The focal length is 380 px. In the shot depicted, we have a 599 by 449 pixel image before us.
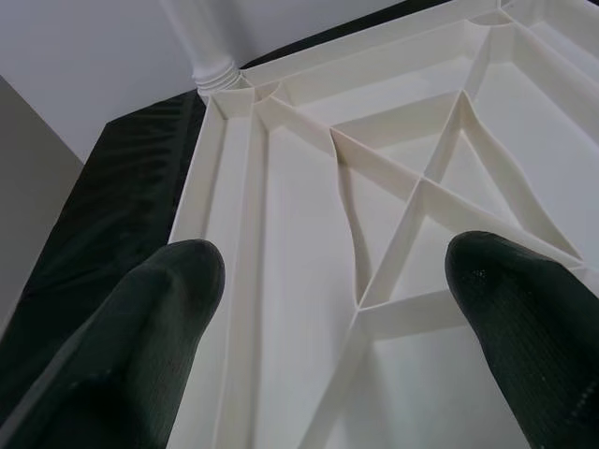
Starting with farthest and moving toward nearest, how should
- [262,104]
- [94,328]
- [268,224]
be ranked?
[262,104]
[268,224]
[94,328]

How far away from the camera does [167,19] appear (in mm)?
415

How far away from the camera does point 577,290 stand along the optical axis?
66 millimetres

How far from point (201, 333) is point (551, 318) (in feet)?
0.238

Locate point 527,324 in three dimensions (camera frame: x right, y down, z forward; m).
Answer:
(0.042, 0.018, 0.069)

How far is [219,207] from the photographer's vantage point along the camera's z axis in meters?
0.277

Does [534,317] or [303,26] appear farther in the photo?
[303,26]

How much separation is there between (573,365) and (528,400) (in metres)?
0.016

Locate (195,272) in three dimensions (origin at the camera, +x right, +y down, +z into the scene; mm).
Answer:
(-24, 11, 87)

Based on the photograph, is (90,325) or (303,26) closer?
(90,325)

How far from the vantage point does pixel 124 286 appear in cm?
7.2

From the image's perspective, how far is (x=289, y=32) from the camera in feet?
1.391

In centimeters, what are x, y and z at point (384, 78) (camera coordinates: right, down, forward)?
(7.5, -13.1, 34.1)

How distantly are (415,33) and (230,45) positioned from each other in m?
0.213

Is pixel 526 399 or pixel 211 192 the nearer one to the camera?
pixel 526 399

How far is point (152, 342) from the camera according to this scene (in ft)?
0.208

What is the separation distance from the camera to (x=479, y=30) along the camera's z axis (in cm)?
29.5

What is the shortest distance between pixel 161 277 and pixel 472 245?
7.0 centimetres

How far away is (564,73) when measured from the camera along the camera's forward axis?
0.769ft

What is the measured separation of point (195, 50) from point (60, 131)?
22.9cm

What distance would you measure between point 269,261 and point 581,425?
0.588ft

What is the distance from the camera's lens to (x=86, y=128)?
1.676ft

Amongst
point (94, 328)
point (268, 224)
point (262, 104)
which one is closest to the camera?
point (94, 328)
